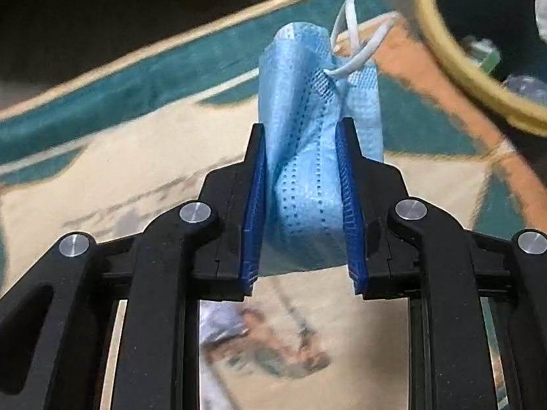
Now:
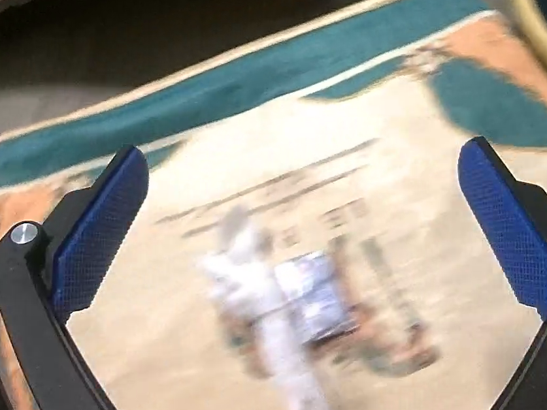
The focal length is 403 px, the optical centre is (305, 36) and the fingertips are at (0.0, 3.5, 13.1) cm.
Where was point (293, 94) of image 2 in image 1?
[188, 99]
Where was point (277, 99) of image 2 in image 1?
[172, 104]
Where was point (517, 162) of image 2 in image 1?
[412, 169]
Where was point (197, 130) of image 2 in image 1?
[97, 135]
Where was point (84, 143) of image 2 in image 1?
out of view
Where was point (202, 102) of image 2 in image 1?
[103, 106]
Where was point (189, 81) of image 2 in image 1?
[93, 85]
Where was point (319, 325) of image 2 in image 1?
[211, 328]
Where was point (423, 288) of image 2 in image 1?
[311, 294]
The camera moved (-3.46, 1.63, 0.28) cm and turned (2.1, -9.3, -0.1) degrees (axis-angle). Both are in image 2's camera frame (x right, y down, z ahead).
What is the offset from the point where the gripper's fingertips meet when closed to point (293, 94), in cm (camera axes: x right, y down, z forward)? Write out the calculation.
In image 1: (188, 99)
Lens distortion: too large to triangulate
Depth ≈ 32.5 cm
Right of the camera = (x − centre x) × depth / focal length = (293 − 305) × 32.5 / 403 = -1.0 cm
Down from the camera = (y − centre y) × depth / focal length = (94 − 36) × 32.5 / 403 = 4.7 cm
From the fingertips = (right, down, depth) − fingertips = (-1.0, 4.7, 32.5) − (0.0, 3.5, 13.1) = (-1.0, 1.2, 19.4) cm
Is that point where the fingertips would close? no
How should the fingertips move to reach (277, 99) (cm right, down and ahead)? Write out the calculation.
In image 1: (172, 104)
Lens distortion: too large to triangulate
Depth ≈ 32.4 cm
Right of the camera = (x − centre x) × depth / focal length = (277 − 305) × 32.4 / 403 = -2.3 cm
Down from the camera = (y − centre y) × depth / focal length = (99 − 36) × 32.4 / 403 = 5.1 cm
From the fingertips = (right, down, depth) − fingertips = (-2.3, 5.1, 32.4) − (0.0, 3.5, 13.1) = (-2.3, 1.6, 19.3) cm
Is that point where the fingertips would close? no
